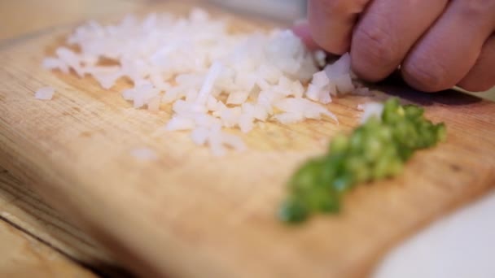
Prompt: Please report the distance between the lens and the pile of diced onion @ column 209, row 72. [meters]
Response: 0.297 meters

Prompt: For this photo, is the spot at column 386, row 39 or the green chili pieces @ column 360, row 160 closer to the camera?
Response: the green chili pieces @ column 360, row 160

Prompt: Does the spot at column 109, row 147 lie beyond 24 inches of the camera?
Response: no

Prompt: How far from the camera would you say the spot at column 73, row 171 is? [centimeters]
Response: 23.8 centimeters

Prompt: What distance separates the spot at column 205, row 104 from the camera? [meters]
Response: 0.283 meters

